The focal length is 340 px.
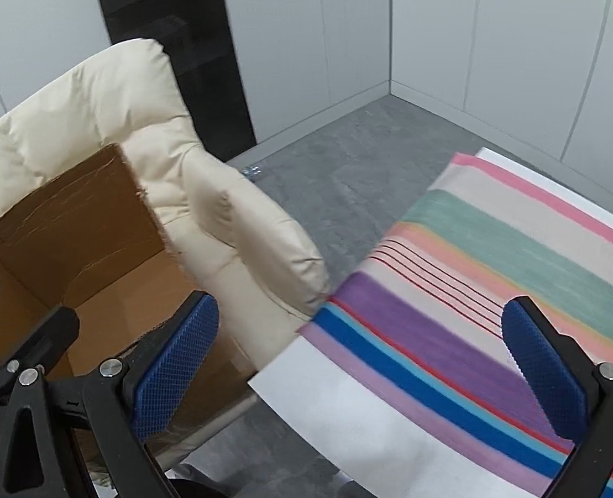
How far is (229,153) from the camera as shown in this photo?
1.231 metres

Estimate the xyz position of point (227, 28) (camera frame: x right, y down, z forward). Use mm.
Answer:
(-279, -681, 899)

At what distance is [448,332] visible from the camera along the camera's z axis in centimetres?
36.4

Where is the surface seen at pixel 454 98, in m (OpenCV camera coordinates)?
(0.620, -0.632, 1.239)

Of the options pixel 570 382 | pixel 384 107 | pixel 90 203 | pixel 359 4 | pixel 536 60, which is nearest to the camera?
pixel 570 382

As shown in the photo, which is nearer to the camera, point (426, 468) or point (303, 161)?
point (426, 468)

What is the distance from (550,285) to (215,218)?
491 mm

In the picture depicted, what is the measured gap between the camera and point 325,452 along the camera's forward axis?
0.310 m

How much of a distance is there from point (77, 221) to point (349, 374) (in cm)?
42.9

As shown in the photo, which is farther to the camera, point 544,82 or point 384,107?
point 384,107

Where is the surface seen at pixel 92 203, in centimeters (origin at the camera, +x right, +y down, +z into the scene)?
(-31.7, -5.3, 42.6)

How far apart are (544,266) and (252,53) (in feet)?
3.505

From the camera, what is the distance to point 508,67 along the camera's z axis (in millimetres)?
934

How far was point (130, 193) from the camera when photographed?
0.455 metres

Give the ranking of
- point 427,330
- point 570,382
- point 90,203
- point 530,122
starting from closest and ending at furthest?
point 570,382 → point 427,330 → point 90,203 → point 530,122

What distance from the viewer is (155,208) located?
60.7 cm

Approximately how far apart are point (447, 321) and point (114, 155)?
18.80 inches

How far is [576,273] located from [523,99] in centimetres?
93.2

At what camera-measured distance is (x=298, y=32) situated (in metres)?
1.050

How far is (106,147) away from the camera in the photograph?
388mm

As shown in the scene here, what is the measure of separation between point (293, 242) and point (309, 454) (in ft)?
1.878

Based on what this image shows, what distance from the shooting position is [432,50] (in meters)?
1.167
